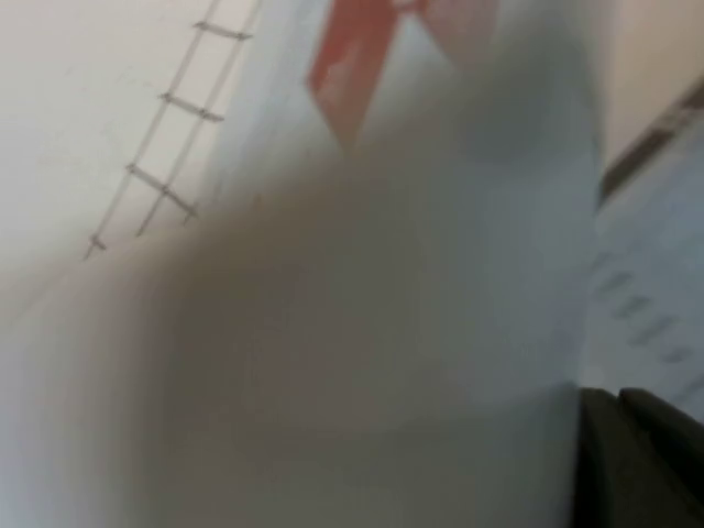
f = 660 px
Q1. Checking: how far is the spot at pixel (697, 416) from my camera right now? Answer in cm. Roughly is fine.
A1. 17 cm

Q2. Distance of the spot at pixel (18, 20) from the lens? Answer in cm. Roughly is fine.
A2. 37 cm

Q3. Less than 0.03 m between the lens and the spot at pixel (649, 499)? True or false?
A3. false

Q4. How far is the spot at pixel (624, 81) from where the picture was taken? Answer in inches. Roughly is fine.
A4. 9 in

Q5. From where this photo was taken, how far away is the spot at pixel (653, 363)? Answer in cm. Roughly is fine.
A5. 18 cm

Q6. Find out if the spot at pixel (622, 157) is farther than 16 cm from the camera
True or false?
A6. true

